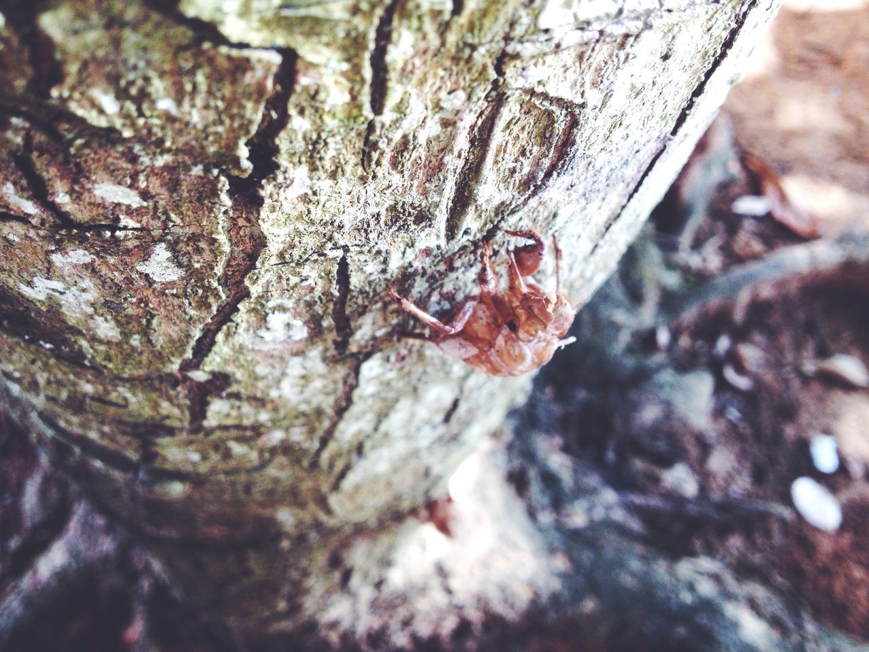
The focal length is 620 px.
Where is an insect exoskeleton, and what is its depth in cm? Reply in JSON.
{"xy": [504, 315], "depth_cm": 10.4}
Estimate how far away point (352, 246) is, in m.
0.077
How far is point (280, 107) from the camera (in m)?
0.060
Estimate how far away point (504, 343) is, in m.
0.107
